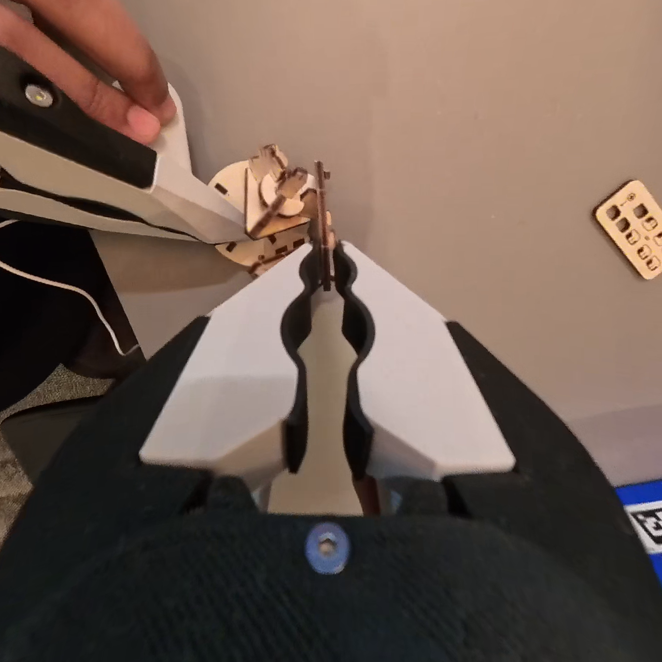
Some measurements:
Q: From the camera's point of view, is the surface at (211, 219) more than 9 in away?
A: No.
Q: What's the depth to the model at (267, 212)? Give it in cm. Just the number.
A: 13.0
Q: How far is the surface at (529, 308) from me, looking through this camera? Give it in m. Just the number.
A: 0.219
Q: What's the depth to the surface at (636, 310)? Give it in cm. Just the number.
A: 22.0
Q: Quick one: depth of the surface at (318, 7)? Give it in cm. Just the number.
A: 14.8
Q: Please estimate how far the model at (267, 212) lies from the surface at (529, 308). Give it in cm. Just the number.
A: 16.3
